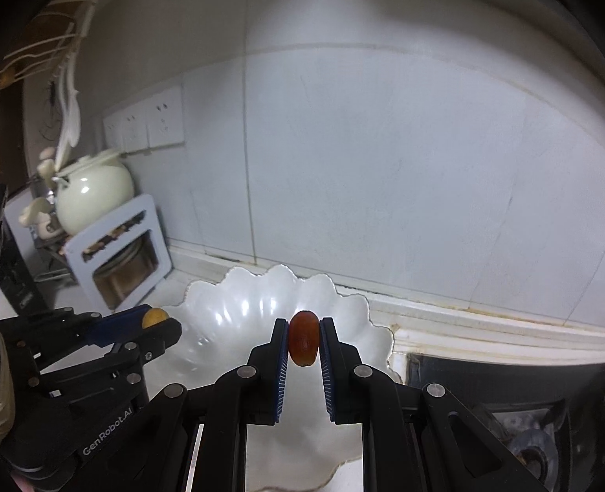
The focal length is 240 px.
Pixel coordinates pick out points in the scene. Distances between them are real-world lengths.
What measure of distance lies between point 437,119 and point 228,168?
0.879 feet

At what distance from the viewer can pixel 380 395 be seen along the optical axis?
5.9 cm

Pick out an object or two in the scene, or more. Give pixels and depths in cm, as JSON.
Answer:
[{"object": "oval reddish fruit", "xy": [304, 337], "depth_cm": 10.8}]

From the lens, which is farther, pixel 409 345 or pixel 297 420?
pixel 409 345

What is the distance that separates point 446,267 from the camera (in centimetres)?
27.9

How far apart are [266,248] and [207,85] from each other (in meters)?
0.257

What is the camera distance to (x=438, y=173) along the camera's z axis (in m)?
0.229

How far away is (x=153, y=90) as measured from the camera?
0.897 ft

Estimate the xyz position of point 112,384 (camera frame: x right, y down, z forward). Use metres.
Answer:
(-0.077, 0.055, 0.063)

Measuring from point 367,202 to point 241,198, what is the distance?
172 mm

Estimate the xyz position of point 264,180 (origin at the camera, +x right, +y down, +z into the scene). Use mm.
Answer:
(-50, -86, 305)

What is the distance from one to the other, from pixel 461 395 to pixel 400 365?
10.0cm

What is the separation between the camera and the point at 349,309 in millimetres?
295

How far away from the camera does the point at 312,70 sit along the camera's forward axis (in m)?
0.216

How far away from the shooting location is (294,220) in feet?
1.054

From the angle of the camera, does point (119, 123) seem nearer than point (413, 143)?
No

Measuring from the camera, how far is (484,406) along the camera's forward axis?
0.602 ft

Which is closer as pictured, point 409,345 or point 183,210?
point 409,345
